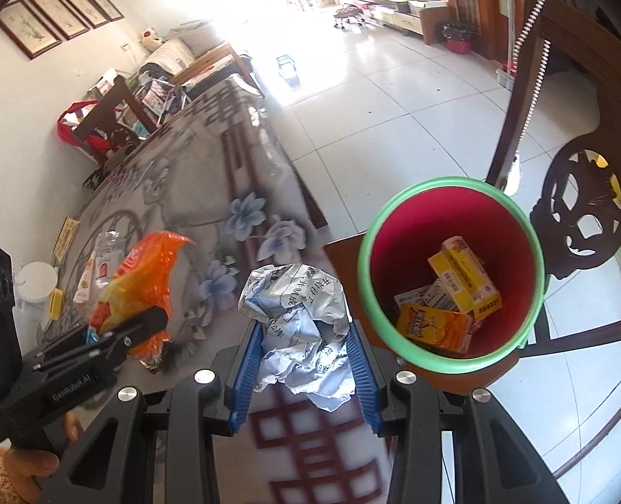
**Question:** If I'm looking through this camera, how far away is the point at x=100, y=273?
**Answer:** 30.9 cm

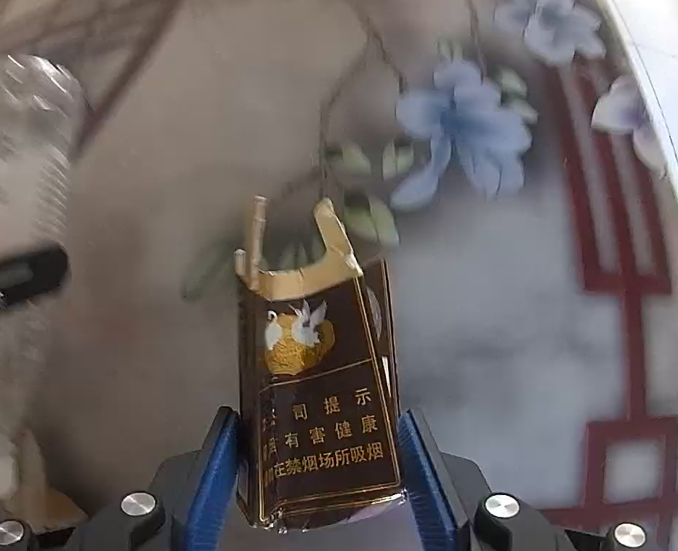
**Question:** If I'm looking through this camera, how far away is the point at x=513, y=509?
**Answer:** 7.1 cm

